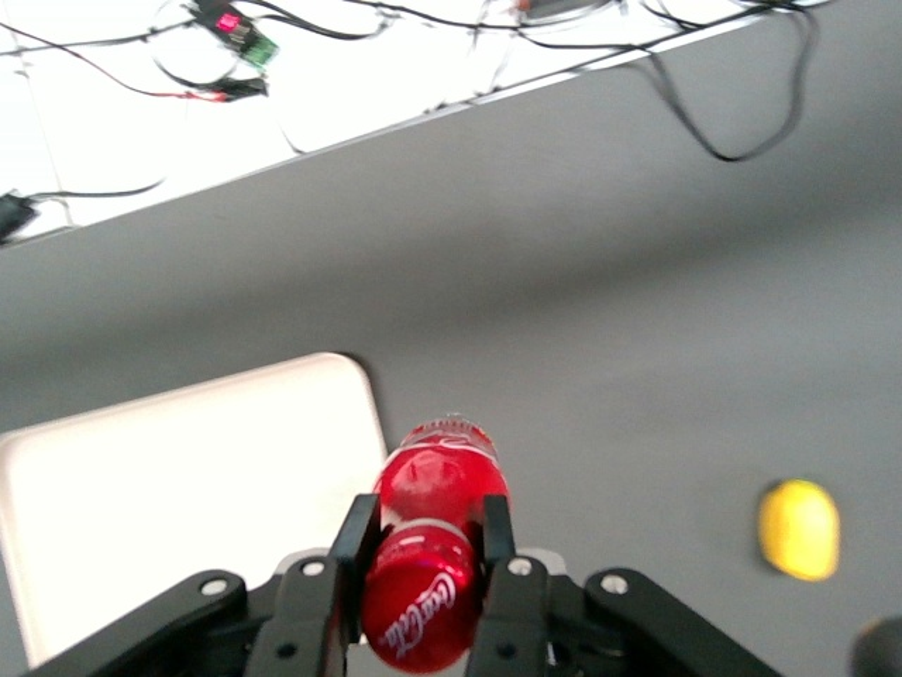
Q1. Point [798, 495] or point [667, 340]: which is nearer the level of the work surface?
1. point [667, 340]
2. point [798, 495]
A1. 1.

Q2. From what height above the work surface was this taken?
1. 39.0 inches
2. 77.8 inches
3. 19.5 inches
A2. 3.

